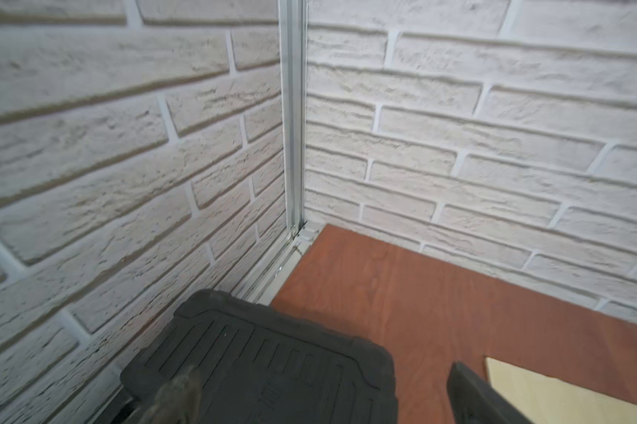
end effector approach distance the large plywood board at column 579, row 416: 12.0 cm
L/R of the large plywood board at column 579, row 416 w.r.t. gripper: right
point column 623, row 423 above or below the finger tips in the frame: below
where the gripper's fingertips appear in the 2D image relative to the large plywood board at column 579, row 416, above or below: above
